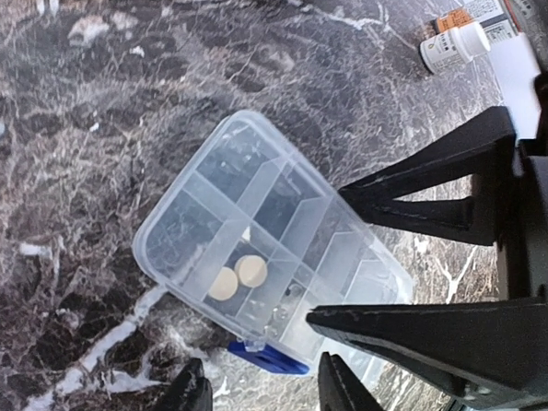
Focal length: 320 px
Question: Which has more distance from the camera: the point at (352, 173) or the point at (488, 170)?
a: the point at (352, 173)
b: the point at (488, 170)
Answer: a

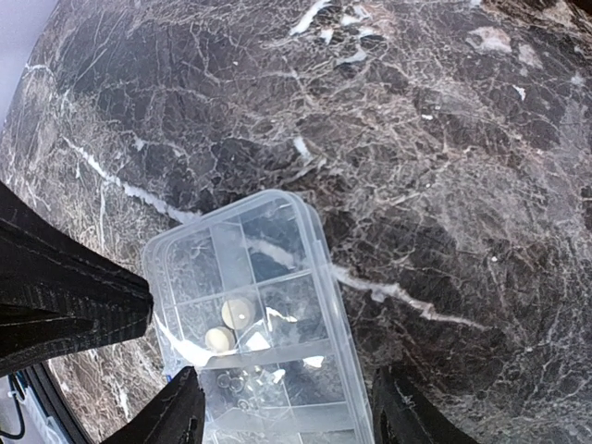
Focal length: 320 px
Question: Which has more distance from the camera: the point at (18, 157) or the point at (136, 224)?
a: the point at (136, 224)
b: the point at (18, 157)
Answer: b

